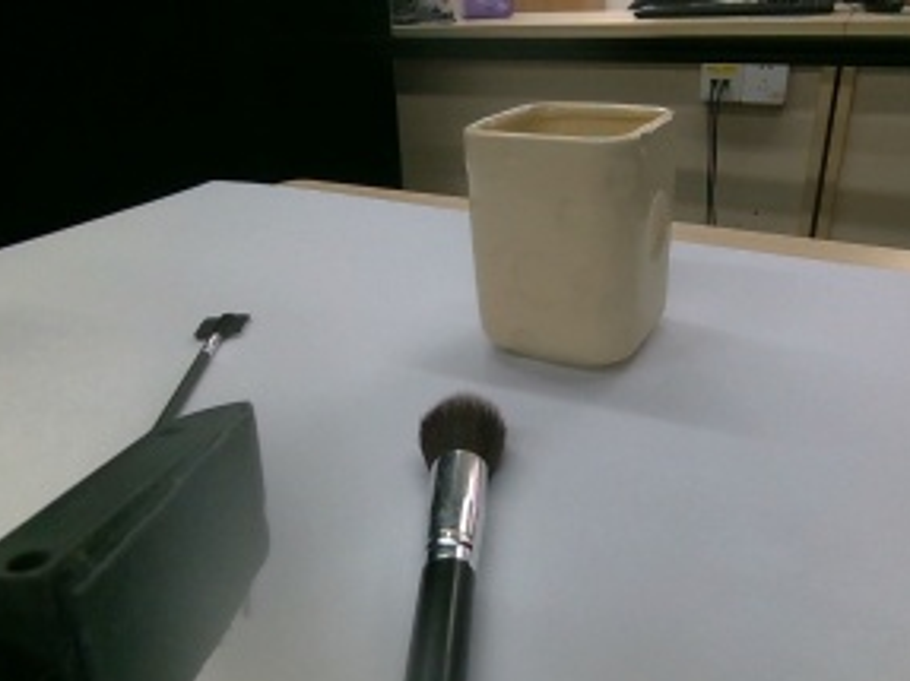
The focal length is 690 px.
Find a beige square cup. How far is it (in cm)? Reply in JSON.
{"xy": [572, 166], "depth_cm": 27.9}
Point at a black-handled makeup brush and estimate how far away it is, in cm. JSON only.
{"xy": [464, 432], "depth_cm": 25.2}
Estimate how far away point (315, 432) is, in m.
0.297
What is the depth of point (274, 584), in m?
0.223
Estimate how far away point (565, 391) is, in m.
0.316
